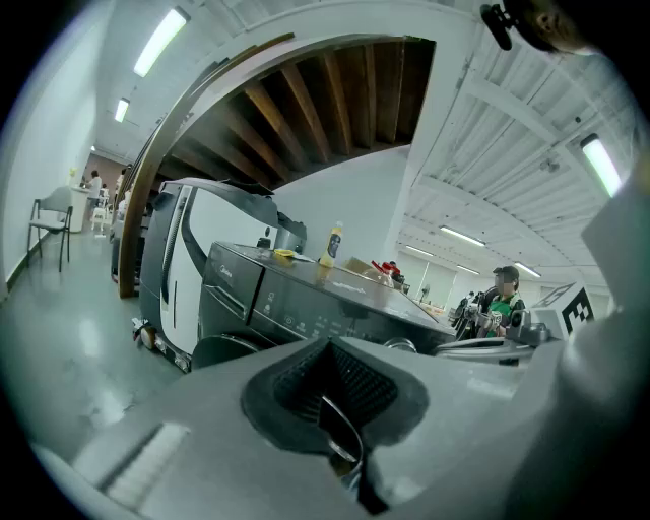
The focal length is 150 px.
pixel (469,264) camera depth = 2.89 metres.
Euclidean distance pixel (208,304) to pixel (335,149) = 1.73 metres.
measured depth of pixel (396,155) = 1.37 metres.
pixel (252,190) depth value = 0.65 metres.
camera range to pixel (260,272) = 0.28 metres.
pixel (335,149) depth (from camera) = 1.41 metres.
range delta pixel (332,155) minus pixel (208,304) = 1.18 metres.
